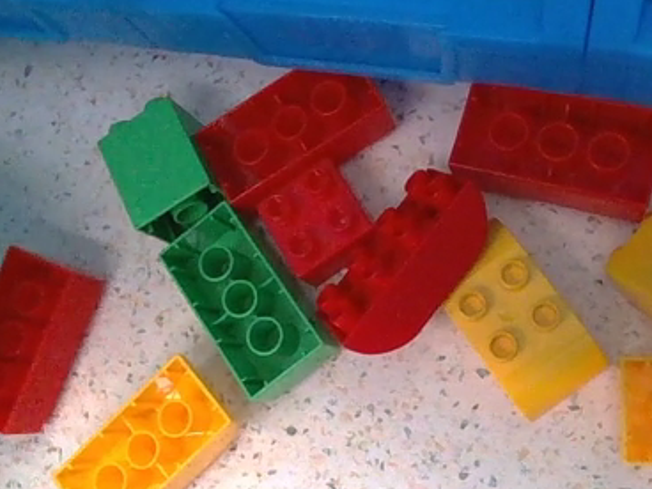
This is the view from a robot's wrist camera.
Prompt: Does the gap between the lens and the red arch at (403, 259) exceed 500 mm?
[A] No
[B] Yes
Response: A

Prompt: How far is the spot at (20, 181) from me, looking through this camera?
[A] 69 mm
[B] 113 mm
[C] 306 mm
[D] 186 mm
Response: C

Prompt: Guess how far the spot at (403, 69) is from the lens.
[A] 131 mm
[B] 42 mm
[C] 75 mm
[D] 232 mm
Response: D

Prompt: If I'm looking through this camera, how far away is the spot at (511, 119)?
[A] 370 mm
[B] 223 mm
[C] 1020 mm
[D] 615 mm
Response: B

